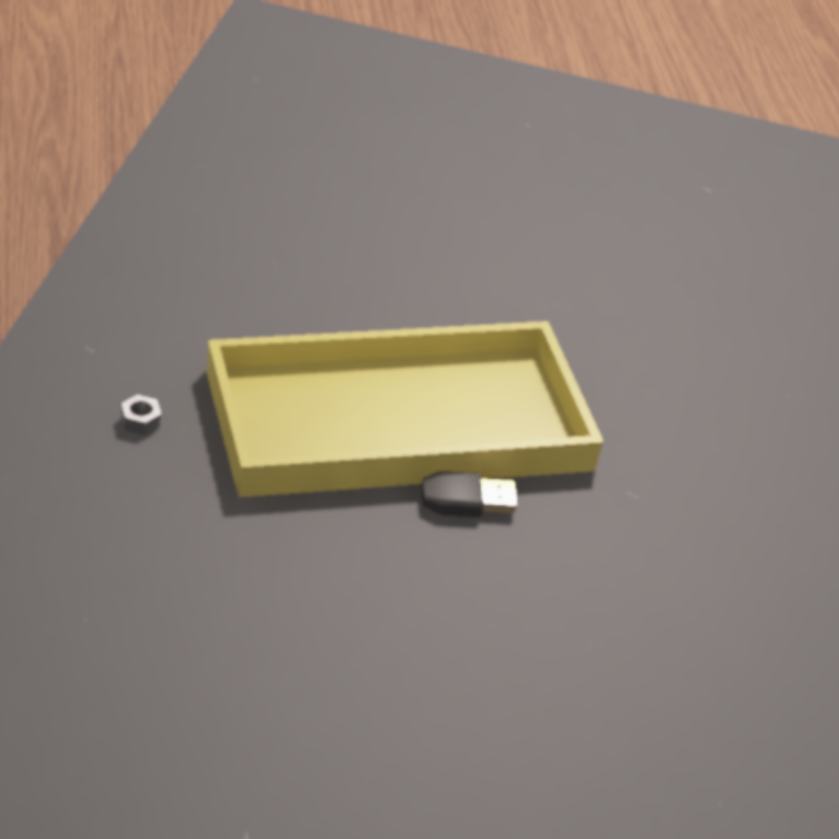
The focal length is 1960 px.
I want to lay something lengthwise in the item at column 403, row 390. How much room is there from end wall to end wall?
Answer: 12.6 centimeters.
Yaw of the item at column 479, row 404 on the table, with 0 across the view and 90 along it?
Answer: 14°.
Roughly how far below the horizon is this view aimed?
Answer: 41°.
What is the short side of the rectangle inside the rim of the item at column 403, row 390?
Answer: 6.2 centimeters.
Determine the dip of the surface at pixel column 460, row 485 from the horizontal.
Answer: 0°.
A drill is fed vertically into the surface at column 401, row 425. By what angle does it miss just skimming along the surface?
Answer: 90°.
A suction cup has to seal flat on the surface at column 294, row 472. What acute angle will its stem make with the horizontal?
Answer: 1°.
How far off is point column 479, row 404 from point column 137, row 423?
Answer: 12.9 centimeters.
